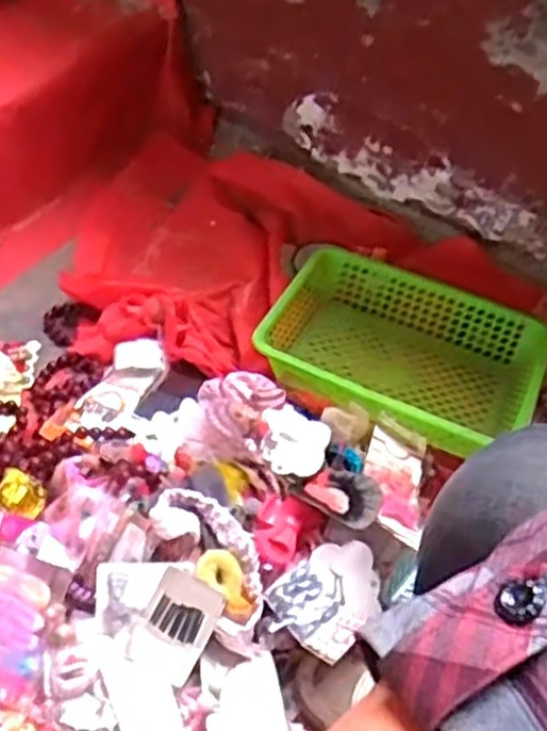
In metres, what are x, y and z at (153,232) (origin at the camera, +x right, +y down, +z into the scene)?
(-0.190, -0.210, 1.280)

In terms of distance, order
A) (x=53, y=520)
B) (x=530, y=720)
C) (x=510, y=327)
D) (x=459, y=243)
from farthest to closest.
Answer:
(x=459, y=243)
(x=510, y=327)
(x=53, y=520)
(x=530, y=720)

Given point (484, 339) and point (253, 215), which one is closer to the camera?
point (484, 339)

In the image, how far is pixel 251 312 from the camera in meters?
1.104

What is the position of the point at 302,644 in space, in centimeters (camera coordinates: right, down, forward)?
(2.6, 25.1, 73.7)

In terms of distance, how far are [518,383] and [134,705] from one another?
618 millimetres

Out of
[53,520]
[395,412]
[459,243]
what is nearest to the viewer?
[53,520]

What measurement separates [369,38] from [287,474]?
687 millimetres

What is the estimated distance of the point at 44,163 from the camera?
126.2 cm

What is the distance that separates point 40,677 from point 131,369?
413mm

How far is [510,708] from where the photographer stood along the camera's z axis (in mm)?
270

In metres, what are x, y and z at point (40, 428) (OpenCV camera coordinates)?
(-0.276, 0.075, 0.960)

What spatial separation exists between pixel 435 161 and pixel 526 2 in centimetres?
27.8

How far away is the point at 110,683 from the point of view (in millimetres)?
709

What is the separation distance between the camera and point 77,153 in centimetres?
129.0

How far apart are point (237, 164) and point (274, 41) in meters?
0.213

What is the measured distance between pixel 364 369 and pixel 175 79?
0.615 meters

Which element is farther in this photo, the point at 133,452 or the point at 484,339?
the point at 484,339

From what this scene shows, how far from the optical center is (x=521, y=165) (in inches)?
45.62

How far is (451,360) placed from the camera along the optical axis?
109.3 cm

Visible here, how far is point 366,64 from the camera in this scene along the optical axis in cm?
121.0

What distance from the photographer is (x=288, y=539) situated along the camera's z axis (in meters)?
0.781

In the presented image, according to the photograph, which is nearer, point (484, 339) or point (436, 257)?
point (484, 339)
